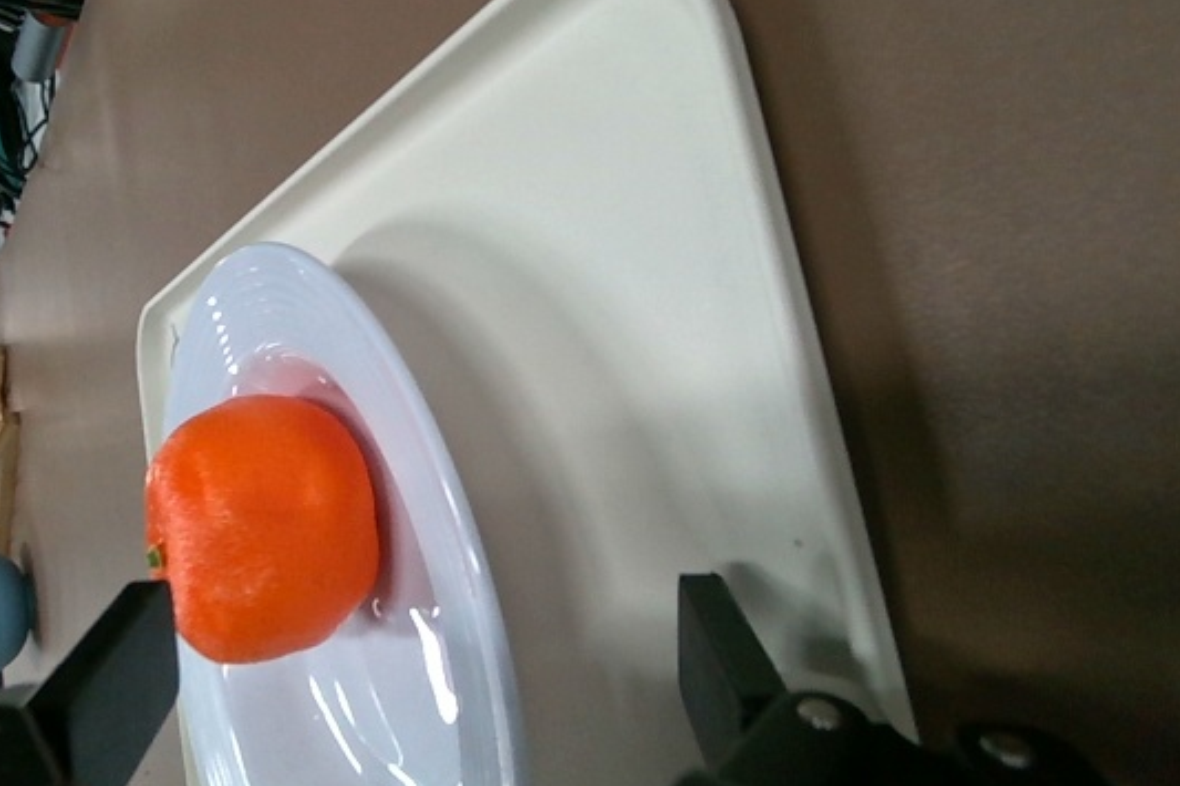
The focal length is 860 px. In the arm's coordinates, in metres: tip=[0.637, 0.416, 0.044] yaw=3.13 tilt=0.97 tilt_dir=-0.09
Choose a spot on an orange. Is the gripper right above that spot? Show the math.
Orange: pixel (262, 512)
Where the gripper would land: (476, 576)
Error right in the image ≈ -0.067 m
Error up in the image ≈ -0.001 m
Image right, in the arm's axes = (cos(yaw), sin(yaw)) = (cos(3.13), sin(3.13)) = (-1.000, 0.012)
Image up, in the arm's axes = (-sin(yaw), cos(yaw)) = (-0.012, -1.000)
Move = error right × image right + error up × image up = -0.067 × (-1.000, 0.012) + (-0.001) × (-0.012, -1.000) = (0.067, 0.000) m
Goal = tip + move = (0.637, 0.416) + (0.067, 0.000) = (0.704, 0.416) m
Distance to move = √(0.067² + 0.000²) = 0.067 m
Lined up (within 0.02 m)? 0.067 ≥ 0.02, so no
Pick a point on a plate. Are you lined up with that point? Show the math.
Plate: pixel (399, 711)
Where the gripper would land: (476, 576)
Error right in the image ≈ -0.077 m
Error up in the image ≈ -0.071 m
Image right, in the arm's axes = (cos(yaw), sin(yaw)) = (cos(3.13), sin(3.13)) = (-1.000, 0.012)
Image up, in the arm's axes = (-sin(yaw), cos(yaw)) = (-0.012, -1.000)
Move = error right × image right + error up × image up = -0.077 × (-1.000, 0.012) + (-0.071) × (-0.012, -1.000) = (0.078, 0.070) m
Goal = tip + move = (0.637, 0.416) + (0.078, 0.070) = (0.715, 0.486) m
Distance to move = √(0.078² + 0.070²) = 0.105 m
Lined up (within 0.02 m)? 0.105 ≥ 0.02, so no
